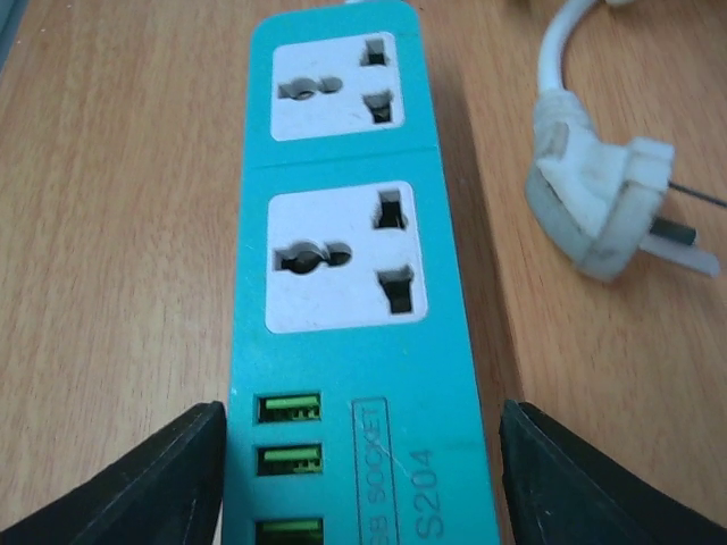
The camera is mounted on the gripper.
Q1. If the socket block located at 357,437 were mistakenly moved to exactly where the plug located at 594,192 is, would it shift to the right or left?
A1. right

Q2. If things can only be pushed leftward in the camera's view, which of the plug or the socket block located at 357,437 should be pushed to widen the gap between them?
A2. the socket block

